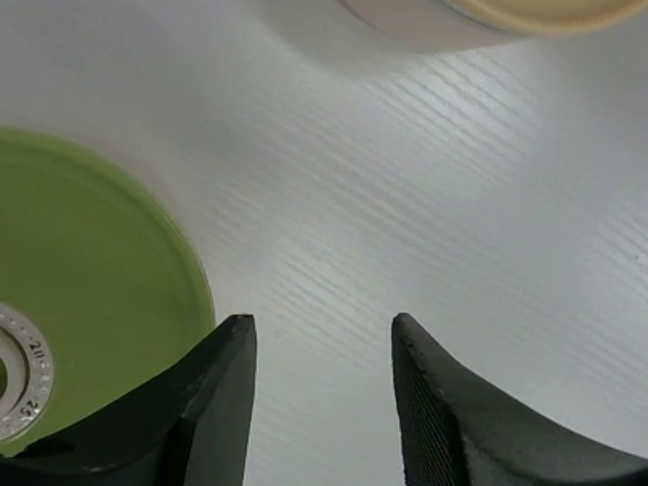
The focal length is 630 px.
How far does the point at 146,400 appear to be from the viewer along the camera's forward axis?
93mm

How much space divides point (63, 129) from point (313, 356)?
0.130 m

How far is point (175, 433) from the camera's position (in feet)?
0.262

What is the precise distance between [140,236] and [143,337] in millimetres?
29

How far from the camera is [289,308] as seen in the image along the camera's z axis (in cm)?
25.2

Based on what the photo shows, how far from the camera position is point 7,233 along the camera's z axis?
0.158m

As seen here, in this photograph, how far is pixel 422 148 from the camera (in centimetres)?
25.2

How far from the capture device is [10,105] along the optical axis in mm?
213

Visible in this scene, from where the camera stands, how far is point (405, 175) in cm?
25.2

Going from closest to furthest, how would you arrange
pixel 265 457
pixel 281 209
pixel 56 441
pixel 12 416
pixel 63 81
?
1. pixel 56 441
2. pixel 12 416
3. pixel 63 81
4. pixel 281 209
5. pixel 265 457

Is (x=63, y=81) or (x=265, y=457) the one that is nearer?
(x=63, y=81)

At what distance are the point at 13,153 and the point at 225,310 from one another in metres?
0.112

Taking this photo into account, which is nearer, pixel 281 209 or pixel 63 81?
pixel 63 81

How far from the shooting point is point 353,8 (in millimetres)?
232

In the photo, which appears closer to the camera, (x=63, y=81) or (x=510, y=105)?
(x=63, y=81)

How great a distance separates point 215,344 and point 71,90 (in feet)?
0.449

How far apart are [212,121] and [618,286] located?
19.7 cm

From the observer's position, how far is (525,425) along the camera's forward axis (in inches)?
3.28

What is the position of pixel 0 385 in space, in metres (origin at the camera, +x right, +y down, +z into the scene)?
(-0.087, 0.039, 0.167)

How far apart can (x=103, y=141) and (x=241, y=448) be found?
138 mm

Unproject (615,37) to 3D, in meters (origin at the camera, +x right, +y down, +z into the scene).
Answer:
(0.121, -0.086, 0.262)

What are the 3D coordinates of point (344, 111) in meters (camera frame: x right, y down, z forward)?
(0.008, -0.050, 0.241)

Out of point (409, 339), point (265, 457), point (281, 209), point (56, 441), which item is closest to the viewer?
point (56, 441)
